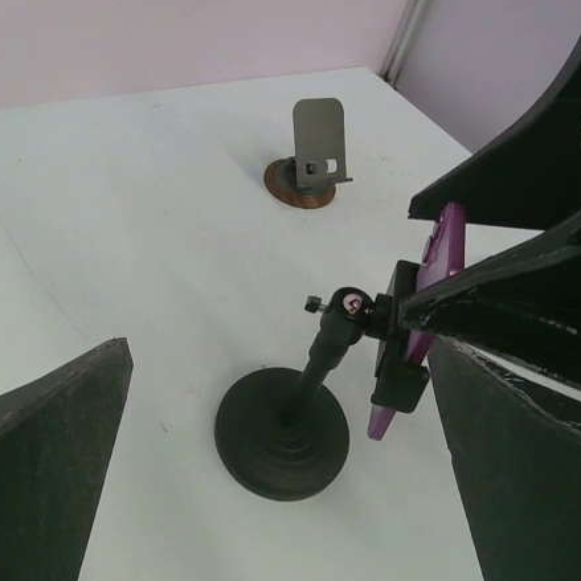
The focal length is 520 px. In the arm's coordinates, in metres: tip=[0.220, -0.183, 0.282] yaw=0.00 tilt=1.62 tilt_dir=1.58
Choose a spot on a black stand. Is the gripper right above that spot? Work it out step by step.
Black stand: at (282, 426)
Going straight down, the gripper lands at: (190, 569)
Gap right in the image ≈ 0.060 m
Gap up in the image ≈ 0.102 m
Image right, in the arm's axes = (cos(yaw), sin(yaw)) = (cos(0.00), sin(0.00)) = (1.000, 0.000)
Image up, in the arm's axes = (-sin(yaw), cos(yaw)) = (0.000, 1.000)
Move = gap right * image right + gap up * image up = 0.060 * (1.000, 0.000) + 0.102 * (0.000, 1.000) = (0.060, 0.102) m
Goal = tip + move = (0.220, -0.183) + (0.060, 0.102) = (0.280, -0.081) m
Distance to move = sqrt(0.060^2 + 0.102^2) = 0.118 m
Lined up (within 0.02 m)? 0.118 >= 0.02, so no
